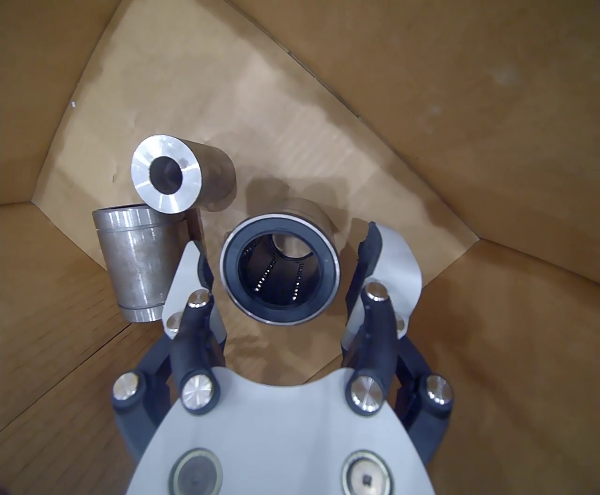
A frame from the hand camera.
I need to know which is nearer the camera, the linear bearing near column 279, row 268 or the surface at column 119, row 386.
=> surface at column 119, row 386
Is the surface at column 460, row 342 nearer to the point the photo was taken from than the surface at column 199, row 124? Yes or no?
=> Yes.
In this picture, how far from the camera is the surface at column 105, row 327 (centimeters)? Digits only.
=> 15.4
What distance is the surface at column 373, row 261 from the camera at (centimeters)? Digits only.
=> 9.2
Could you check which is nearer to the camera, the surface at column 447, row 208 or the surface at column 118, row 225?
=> surface at column 118, row 225
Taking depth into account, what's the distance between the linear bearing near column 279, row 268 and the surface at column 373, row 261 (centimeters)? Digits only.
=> 6.2
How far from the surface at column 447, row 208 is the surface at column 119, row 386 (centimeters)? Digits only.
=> 18.5
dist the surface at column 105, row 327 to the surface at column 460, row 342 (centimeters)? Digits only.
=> 22.5
